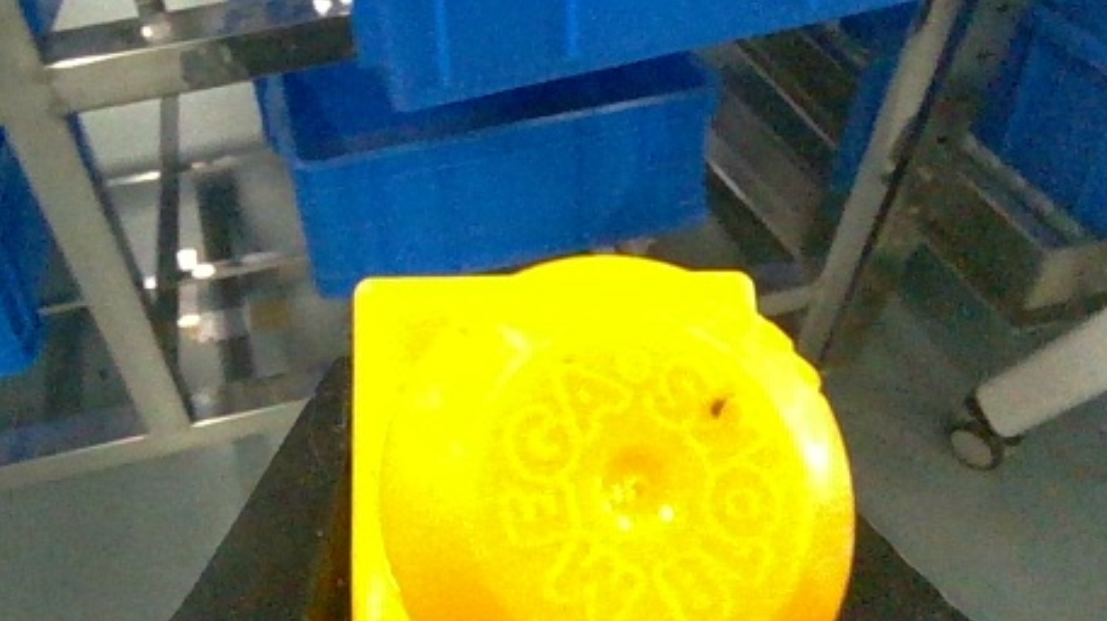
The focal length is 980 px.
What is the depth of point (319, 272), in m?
0.98
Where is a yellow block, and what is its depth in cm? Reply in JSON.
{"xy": [600, 505], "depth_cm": 6.0}
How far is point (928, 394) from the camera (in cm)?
119.0
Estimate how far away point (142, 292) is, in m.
0.79
